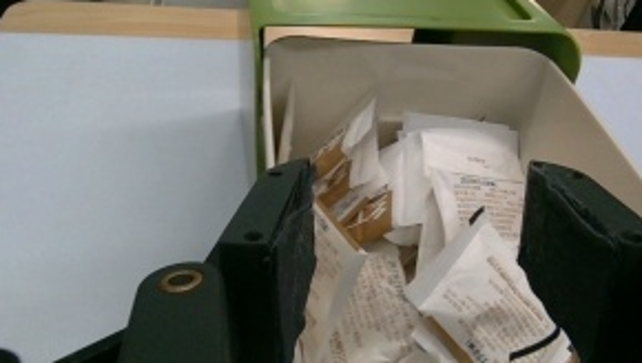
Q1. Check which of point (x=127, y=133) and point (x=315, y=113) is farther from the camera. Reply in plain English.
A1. Point (x=127, y=133) lies farther out.

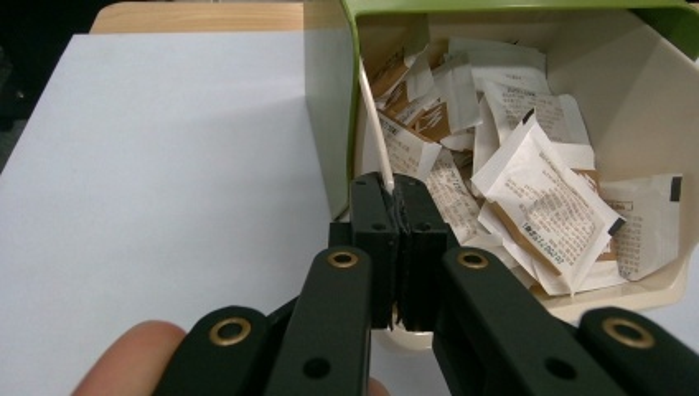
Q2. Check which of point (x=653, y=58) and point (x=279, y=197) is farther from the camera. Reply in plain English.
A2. Point (x=279, y=197) lies farther out.

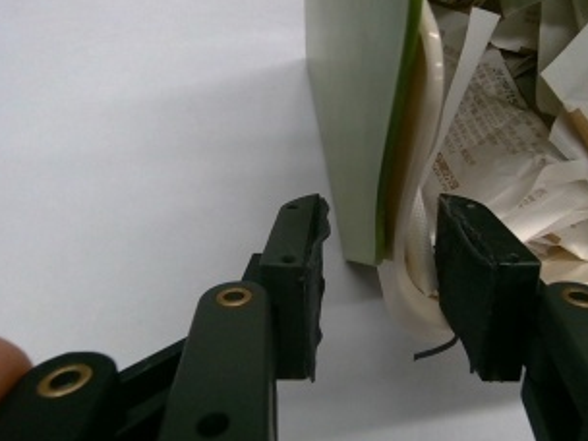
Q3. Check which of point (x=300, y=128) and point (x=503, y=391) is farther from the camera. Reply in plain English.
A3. Point (x=300, y=128) lies farther out.

